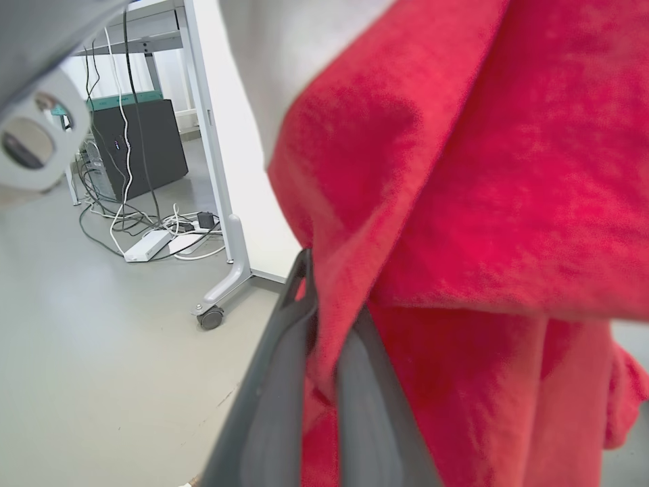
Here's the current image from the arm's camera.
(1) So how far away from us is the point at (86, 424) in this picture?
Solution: Approx. 25.0 in.
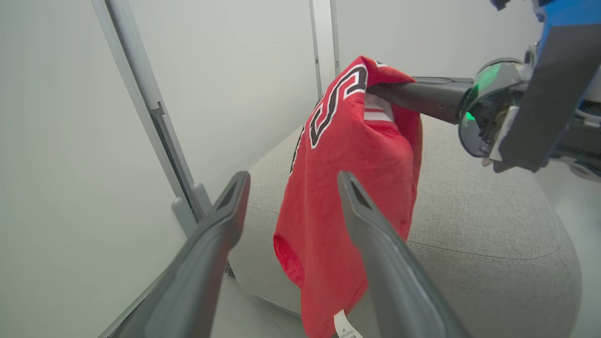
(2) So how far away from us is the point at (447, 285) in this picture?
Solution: Approx. 10.6 in.
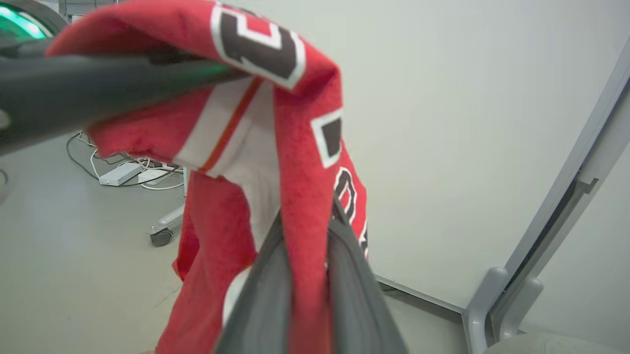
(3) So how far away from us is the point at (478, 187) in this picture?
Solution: Approx. 20.6 in.
